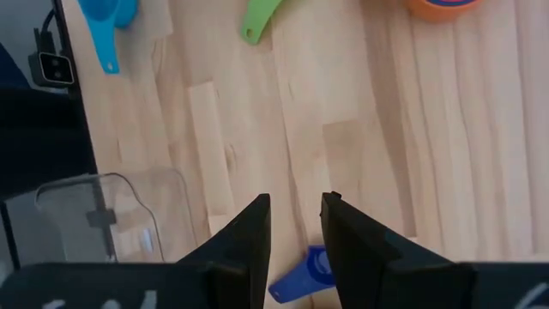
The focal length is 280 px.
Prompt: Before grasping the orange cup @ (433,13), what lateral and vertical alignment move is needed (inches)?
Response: Right by 6.1 inches, up by 3.7 inches

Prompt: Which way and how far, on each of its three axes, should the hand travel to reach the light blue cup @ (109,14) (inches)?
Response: Left by 9.2 inches, up by 4.2 inches, forward by 12.7 inches

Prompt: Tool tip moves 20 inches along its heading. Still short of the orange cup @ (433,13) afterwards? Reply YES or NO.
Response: NO

